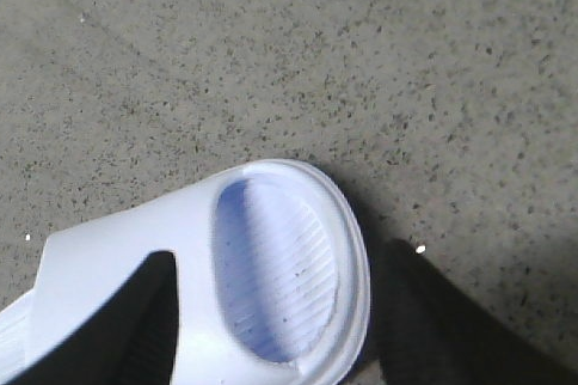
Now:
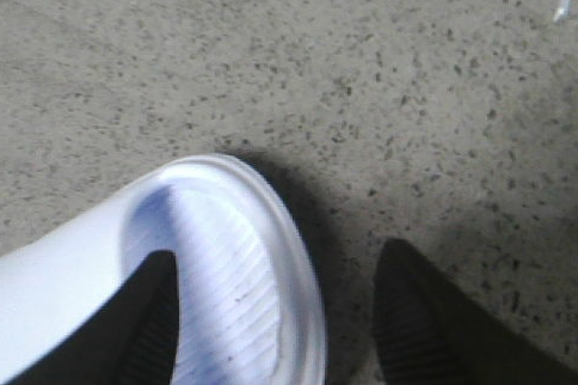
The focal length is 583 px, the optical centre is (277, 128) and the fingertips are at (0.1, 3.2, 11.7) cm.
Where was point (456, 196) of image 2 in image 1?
[485, 215]
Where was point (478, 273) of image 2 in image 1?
[496, 275]
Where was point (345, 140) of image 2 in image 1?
[398, 163]
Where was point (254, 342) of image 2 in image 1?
[309, 306]
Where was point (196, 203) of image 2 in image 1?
[270, 195]
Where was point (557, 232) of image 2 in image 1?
[562, 249]
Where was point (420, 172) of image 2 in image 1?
[458, 194]
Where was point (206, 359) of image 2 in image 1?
[263, 320]
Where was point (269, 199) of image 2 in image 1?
[337, 196]
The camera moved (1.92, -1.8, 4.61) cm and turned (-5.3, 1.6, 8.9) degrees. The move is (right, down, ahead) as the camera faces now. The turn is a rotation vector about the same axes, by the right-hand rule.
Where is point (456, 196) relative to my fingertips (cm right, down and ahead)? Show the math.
In image 1: (485, 215)
Lens distortion: small
Without the rotation = (485, 215) rotated by (5.3, -1.6, -8.9) degrees = (472, 129)
Parallax in y = 129 - 196 = -67 px
Pixels from centre = 129 - 128 = 1 px
Depth = (focal length · move down - pixels from centre · move ahead) / parallax = (583 · (-1.8) - 1 · 4.61) / (-67) = (-1049.4 - 4.61) / (-67) = -1054.01 / (-67) = 15.7 cm
Right of the camera = (x - centre x) · depth / focal length = (456 - 277) · 15.7 / 583 = 4.8 cm
Down from the camera = (y - centre y) · depth / focal length = (196 - 128) · 15.7 / 583 = 1.8 cm
Offset = (right, down, depth) - fingertips = (4.8, 1.8, 15.7) - (0.1, 3.2, 11.7) = (4.7, -1.4, 4.0) cm
Would closing now pinch that exact spot? no
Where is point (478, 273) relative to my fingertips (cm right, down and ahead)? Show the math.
In image 1: (496, 275)
Lens distortion: small
Without the rotation = (496, 275) rotated by (5.3, -1.6, -8.9) degrees = (490, 185)
Parallax in y = 185 - 273 = -88 px
Pixels from centre = 185 - 128 = 57 px
Depth = (focal length · move down - pixels from centre · move ahead) / parallax = (583 · (-1.8) - 57 · 4.61) / (-88) = (-1049.4 - 262.77) / (-88) = -1312.17 / (-88) = 14.9 cm
Right of the camera = (x - centre x) · depth / focal length = (478 - 277) · 14.9 / 583 = 5.1 cm
Down from the camera = (y - centre y) · depth / focal length = (273 - 128) · 14.9 / 583 = 3.7 cm
Offset = (right, down, depth) - fingertips = (5.1, 3.7, 14.9) - (0.1, 3.2, 11.7) = (5.0, 0.5, 3.2) cm
Would closing now pinch that exact spot? no
